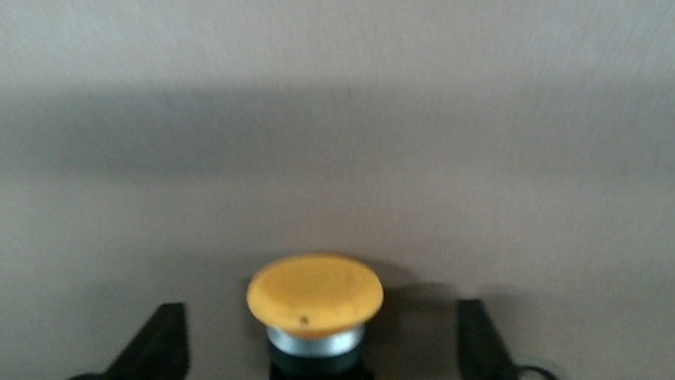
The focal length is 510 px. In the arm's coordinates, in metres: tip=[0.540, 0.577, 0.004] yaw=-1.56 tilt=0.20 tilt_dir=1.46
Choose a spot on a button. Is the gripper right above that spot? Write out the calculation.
Button: pixel (314, 300)
Spot straight below the gripper: (322, 314)
Error right in the image ≈ 0.003 m
Error up in the image ≈ 0.014 m
Image right, in the arm's axes = (cos(yaw), sin(yaw)) = (cos(-1.56), sin(-1.56)) = (0.011, -1.000)
Image up, in the arm's axes = (-sin(yaw), cos(yaw)) = (1.000, 0.011)
Move = error right × image right + error up × image up = 0.003 × (0.011, -1.000) + 0.014 × (1.000, 0.011) = (0.014, -0.003) m
New position = tip + move = (0.540, 0.577) + (0.014, -0.003) = (0.554, 0.574) m
Length of the move = √(0.014² + (-0.003)²) = 0.014 m
Lined up (within 0.02 m)? 0.014 < 0.02, so yes
